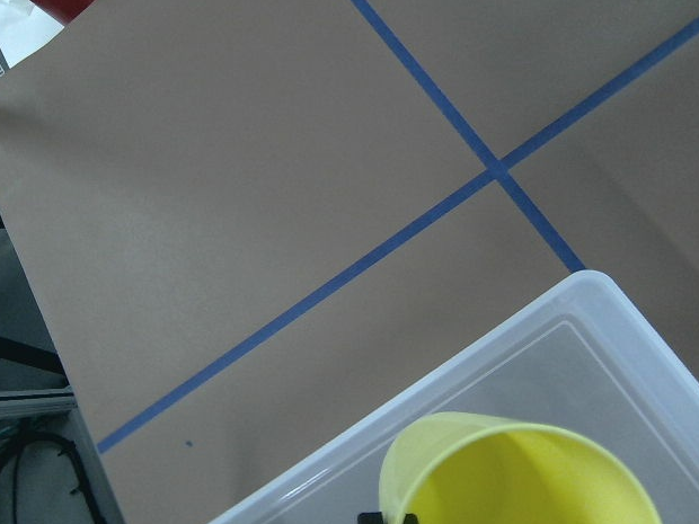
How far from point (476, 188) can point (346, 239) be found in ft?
0.32

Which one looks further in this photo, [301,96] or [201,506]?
[301,96]

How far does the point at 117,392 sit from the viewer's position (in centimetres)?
38.8

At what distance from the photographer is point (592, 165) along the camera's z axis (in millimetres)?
352

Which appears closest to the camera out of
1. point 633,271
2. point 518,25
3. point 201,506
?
point 633,271

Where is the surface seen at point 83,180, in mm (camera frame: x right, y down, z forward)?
(-222, -68, 439)

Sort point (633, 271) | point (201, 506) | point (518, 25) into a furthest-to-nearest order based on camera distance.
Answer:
point (518, 25), point (201, 506), point (633, 271)

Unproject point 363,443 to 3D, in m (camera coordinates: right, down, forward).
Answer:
(0.009, 0.118, 0.341)

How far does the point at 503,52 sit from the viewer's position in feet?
1.26

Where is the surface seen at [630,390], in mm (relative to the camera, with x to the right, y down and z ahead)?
(170, 78, 316)

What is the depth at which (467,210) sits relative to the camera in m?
0.36

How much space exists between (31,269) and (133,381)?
137 millimetres

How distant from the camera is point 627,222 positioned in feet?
1.11

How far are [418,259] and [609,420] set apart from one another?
0.503ft

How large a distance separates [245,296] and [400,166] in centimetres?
14.8

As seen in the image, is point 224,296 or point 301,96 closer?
point 224,296

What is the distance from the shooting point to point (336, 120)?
0.40 meters

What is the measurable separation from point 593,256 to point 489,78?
0.15m

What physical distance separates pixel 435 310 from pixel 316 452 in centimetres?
12.3

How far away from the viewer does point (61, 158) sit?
44.9 cm

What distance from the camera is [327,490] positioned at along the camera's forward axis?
339 millimetres

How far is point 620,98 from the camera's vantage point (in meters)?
0.36

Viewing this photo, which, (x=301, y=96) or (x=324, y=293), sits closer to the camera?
(x=324, y=293)
